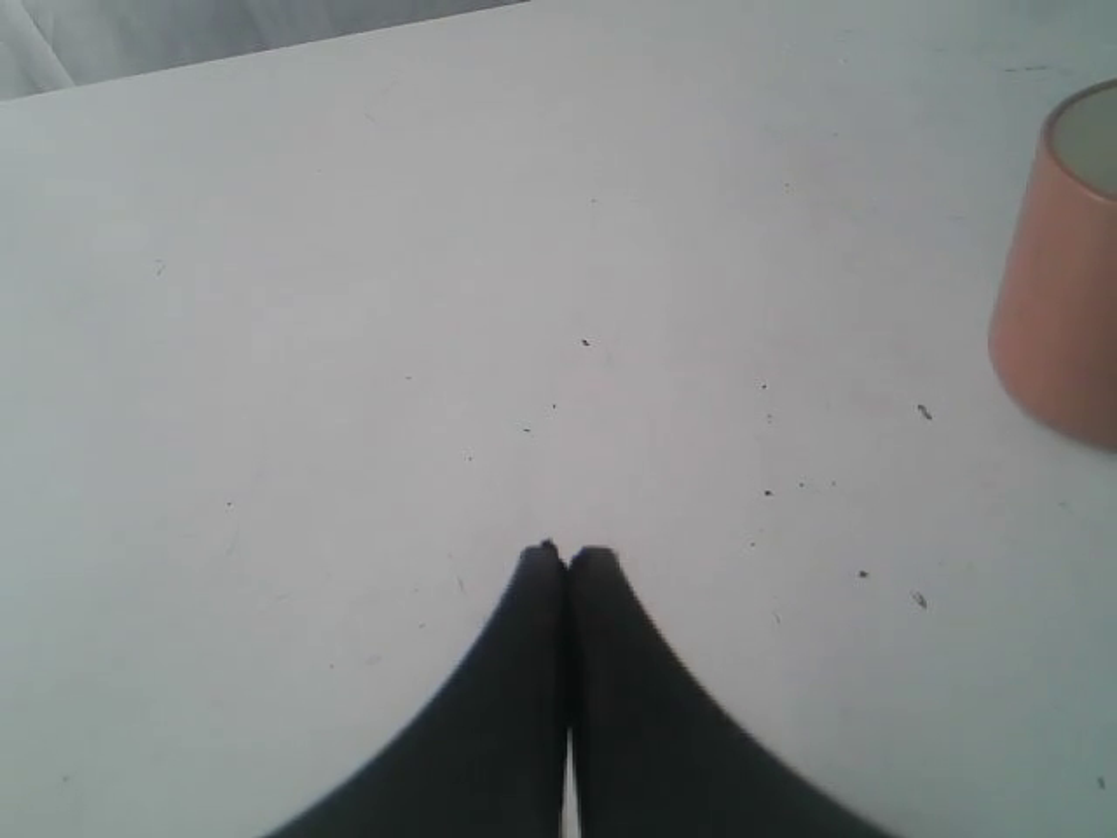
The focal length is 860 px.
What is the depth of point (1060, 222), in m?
0.238
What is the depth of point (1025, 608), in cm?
23.5
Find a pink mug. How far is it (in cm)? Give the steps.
Pixel: (1063, 322)
Edges: (1053, 112), (1053, 428)
Span in pixels = 428 - 112 = 316 px
Physical span ≈ 9.7 cm
Distance = focal length × physical span / span in pixels = 860 × 9.7 / 316 = 26.4 cm
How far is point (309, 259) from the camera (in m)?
0.445
